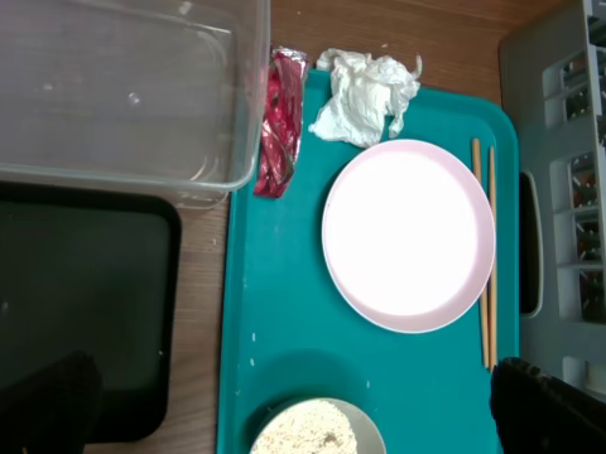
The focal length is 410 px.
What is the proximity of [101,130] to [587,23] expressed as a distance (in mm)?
473

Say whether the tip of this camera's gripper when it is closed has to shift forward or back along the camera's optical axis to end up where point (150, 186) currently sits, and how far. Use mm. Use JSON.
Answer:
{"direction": "forward", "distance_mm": 174}

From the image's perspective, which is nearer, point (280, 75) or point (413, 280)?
point (280, 75)

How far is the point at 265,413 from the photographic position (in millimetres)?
364

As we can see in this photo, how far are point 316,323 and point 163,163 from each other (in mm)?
202

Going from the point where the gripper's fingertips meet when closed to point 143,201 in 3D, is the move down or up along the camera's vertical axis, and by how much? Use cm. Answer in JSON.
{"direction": "up", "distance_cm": 5.6}

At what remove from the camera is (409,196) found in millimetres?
422

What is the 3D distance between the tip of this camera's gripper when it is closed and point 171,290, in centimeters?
28.2

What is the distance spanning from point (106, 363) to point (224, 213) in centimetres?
15.9

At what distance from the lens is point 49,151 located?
0.34 metres

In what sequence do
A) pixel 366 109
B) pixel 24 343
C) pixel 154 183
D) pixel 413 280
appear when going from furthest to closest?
pixel 413 280 > pixel 366 109 > pixel 24 343 > pixel 154 183

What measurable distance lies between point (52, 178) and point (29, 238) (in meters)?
0.10

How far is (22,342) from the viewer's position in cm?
32.0

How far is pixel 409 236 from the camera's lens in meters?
0.42

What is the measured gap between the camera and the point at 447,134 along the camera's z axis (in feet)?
1.46

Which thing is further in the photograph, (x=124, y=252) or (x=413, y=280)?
(x=413, y=280)

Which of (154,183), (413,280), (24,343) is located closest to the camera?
(154,183)

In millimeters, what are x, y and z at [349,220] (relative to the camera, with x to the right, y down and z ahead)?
(45, -7, 402)

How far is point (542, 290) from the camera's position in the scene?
1.379 ft

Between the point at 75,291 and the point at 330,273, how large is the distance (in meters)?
0.22

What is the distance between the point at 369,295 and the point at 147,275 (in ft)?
0.68

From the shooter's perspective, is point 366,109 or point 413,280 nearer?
point 366,109

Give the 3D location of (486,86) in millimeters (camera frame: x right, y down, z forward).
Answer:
(212, -162, 473)

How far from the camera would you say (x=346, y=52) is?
1.291ft

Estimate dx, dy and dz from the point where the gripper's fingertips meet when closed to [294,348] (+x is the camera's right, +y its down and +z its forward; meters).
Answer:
(-0.005, 0.078, 0.281)

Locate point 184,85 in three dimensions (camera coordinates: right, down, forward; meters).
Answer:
(-0.108, -0.130, 0.375)

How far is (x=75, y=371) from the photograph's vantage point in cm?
8.4
